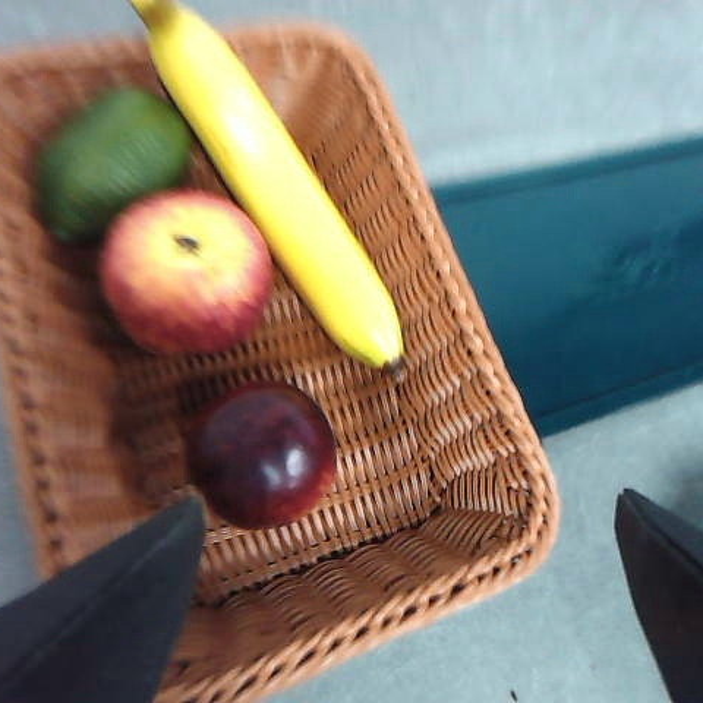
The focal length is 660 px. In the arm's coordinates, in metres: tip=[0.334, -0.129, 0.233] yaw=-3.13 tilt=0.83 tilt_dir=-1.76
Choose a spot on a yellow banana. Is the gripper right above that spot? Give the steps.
Yellow banana: pixel (262, 167)
Where the gripper would land: (332, 600)
Gap right in the picture ≈ -0.044 m
Gap up in the picture ≈ 0.189 m
Picture right, in the arm's axes = (cos(yaw), sin(yaw)) = (cos(-3.13), sin(-3.13)) = (-1.000, -0.012)
Picture up, in the arm's axes = (-sin(yaw), cos(yaw)) = (0.012, -1.000)
Move = gap right * picture right + gap up * picture up = -0.044 * (-1.000, -0.012) + 0.189 * (0.012, -1.000) = (0.046, -0.188) m
Target = tip + move = (0.334, -0.129) + (0.046, -0.188) = (0.380, -0.317) m
Distance to move = sqrt(0.046^2 + (-0.188)^2) = 0.194 m
Lined up (within 0.02 m)? 0.194 >= 0.02, so no
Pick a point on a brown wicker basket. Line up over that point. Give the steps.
Brown wicker basket: pixel (438, 516)
Where the gripper would land: (332, 600)
Gap right in the picture ≈ 0.051 m
Gap up in the picture ≈ 0.041 m
Picture right, in the arm's axes = (cos(yaw), sin(yaw)) = (cos(-3.13), sin(-3.13)) = (-1.000, -0.012)
Picture up, in the arm's axes = (-sin(yaw), cos(yaw)) = (0.012, -1.000)
Move = gap right * picture right + gap up * picture up = 0.051 * (-1.000, -0.012) + 0.041 * (0.012, -1.000) = (-0.051, -0.042) m
Target = tip + move = (0.334, -0.129) + (-0.051, -0.042) = (0.283, -0.171) m
Distance to move = sqrt((-0.051)^2 + (-0.042)^2) = 0.066 m
Lined up already (within 0.02 m)? 0.066 >= 0.02, so no
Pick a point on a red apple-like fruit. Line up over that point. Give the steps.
Red apple-like fruit: pixel (185, 257)
Where the gripper would land: (332, 600)
Gap right in the picture ≈ -0.069 m
Gap up in the picture ≈ 0.126 m
Picture right, in the arm's axes = (cos(yaw), sin(yaw)) = (cos(-3.13), sin(-3.13)) = (-1.000, -0.012)
Picture up, in the arm's axes = (-sin(yaw), cos(yaw)) = (0.012, -1.000)
Move = gap right * picture right + gap up * picture up = -0.069 * (-1.000, -0.012) + 0.126 * (0.012, -1.000) = (0.071, -0.125) m
Target = tip + move = (0.334, -0.129) + (0.071, -0.125) = (0.405, -0.254) m
Distance to move = sqrt(0.071^2 + (-0.125)^2) = 0.144 m
Lined up already (within 0.02 m)? 0.144 >= 0.02, so no
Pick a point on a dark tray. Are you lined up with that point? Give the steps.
Dark tray: pixel (637, 274)
Where the gripper would land: (332, 600)
Gap right in the picture ≈ 0.187 m
Gap up in the picture ≈ 0.200 m
Picture right, in the arm's axes = (cos(yaw), sin(yaw)) = (cos(-3.13), sin(-3.13)) = (-1.000, -0.012)
Picture up, in the arm's axes = (-sin(yaw), cos(yaw)) = (0.012, -1.000)
Move = gap right * picture right + gap up * picture up = 0.187 * (-1.000, -0.012) + 0.200 * (0.012, -1.000) = (-0.185, -0.202) m
Target = tip + move = (0.334, -0.129) + (-0.185, -0.202) = (0.149, -0.331) m
Distance to move = sqrt((-0.185)^2 + (-0.202)^2) = 0.274 m
Lined up (within 0.02 m)? 0.274 >= 0.02, so no
